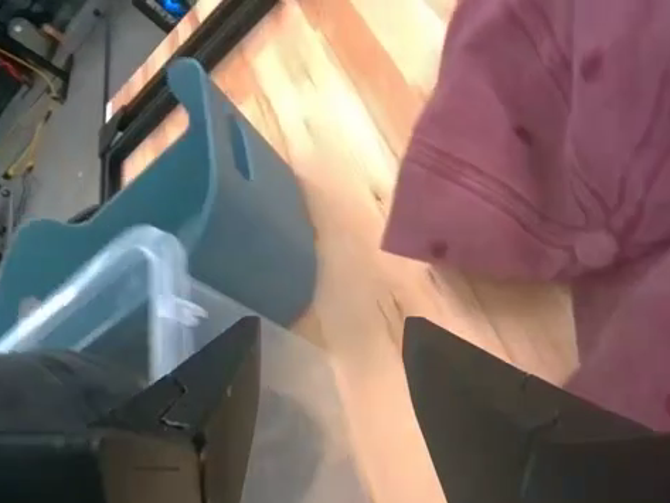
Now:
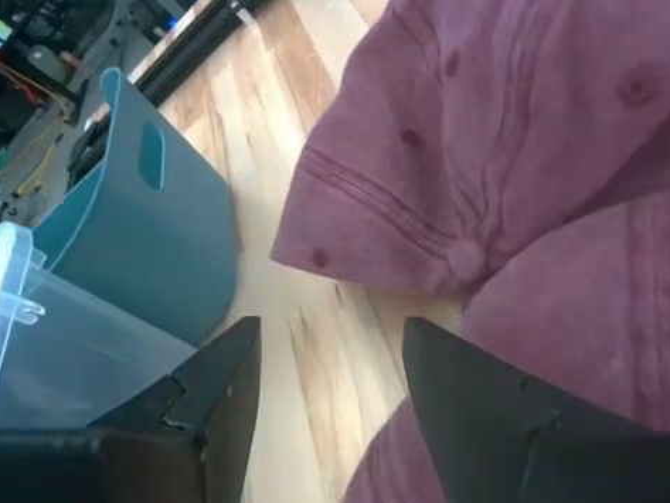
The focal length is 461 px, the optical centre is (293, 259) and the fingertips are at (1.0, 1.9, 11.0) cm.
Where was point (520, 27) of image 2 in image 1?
out of view
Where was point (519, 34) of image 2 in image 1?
out of view
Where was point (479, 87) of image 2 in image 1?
[623, 90]
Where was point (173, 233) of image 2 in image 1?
[269, 224]
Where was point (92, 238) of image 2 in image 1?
[214, 236]
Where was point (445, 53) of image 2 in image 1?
[579, 54]
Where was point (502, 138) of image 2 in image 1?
[650, 139]
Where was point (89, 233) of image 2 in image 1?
[211, 230]
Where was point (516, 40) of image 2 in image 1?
out of view
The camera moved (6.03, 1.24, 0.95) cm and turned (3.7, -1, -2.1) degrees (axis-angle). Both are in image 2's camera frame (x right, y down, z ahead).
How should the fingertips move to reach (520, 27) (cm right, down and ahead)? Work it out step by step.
In image 1: out of view, so can't triangulate
Depth by eye: about 13.7 cm
Right of the camera = (x - centre x) * depth / focal length = (520 - 293) * 13.7 / 461 = 6.7 cm
Down from the camera = (y - centre y) * depth / focal length = (27 - 259) * 13.7 / 461 = -6.9 cm
From the fingertips = (right, down, depth) - fingertips = (6.7, -6.9, 13.7) - (1.0, 1.9, 11.0) = (5.7, -8.8, 2.7) cm
Is that point where the fingertips would close? no
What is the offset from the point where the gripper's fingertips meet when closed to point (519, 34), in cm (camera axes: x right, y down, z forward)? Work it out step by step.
In image 1: out of view, so can't triangulate
Depth by eye: about 13.8 cm
Right of the camera = (x - centre x) * depth / focal length = (519 - 293) * 13.8 / 461 = 6.8 cm
Down from the camera = (y - centre y) * depth / focal length = (34 - 259) * 13.8 / 461 = -6.7 cm
From the fingertips = (right, down, depth) - fingertips = (6.8, -6.7, 13.8) - (1.0, 1.9, 11.0) = (5.8, -8.6, 2.8) cm
Is that point where the fingertips would close? no
